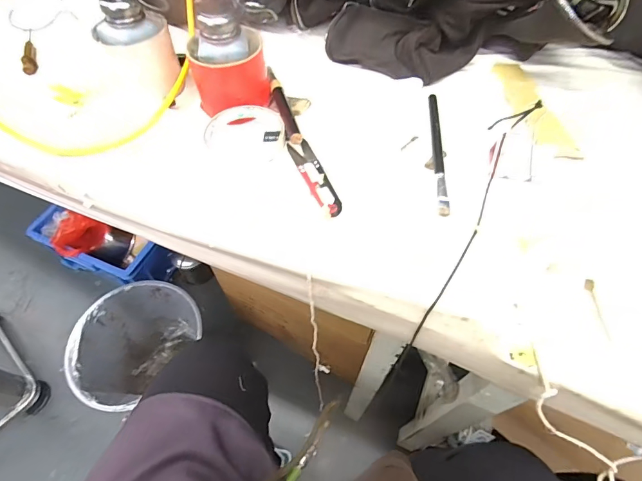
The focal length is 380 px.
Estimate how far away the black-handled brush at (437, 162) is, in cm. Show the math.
Edge pixels: (430, 94), (444, 216)
True span parallel to the image plane ≈ 11.9 cm
Span in the image = √((444 - 430)² + (216 - 94)²) = 123 px
Distance from the camera = focal length × true span / span in the image = 380 × 11.9 / 123 = 36.8 cm
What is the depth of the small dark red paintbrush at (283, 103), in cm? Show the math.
Edge pixels: (267, 68), (298, 145)
True span parallel to the image plane ≈ 9.1 cm
Span in the image = √((298 - 267)² + (145 - 68)²) = 83 px
Distance from the camera = focal length × true span / span in the image = 380 × 9.1 / 83 = 41.7 cm
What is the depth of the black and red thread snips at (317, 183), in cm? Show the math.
Edge pixels: (293, 143), (334, 217)
True span parallel to the image plane ≈ 8.1 cm
Span in the image = √((334 - 293)² + (217 - 143)²) = 85 px
Distance from the camera = focal length × true span / span in the image = 380 × 8.1 / 85 = 36.2 cm
